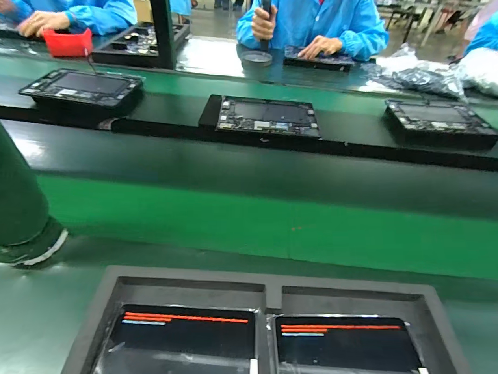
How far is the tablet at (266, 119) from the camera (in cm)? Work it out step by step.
Edge pixels: (199, 119), (319, 129)
Actual size ~ 31.7 cm
Apparent size = sqrt((319 - 199)**2 + (129 - 119)**2) = 120 px
Focal length ~ 270 px
Depth = focal length * actual size / apparent size = 270 * 31.7 / 120 = 71.3 cm
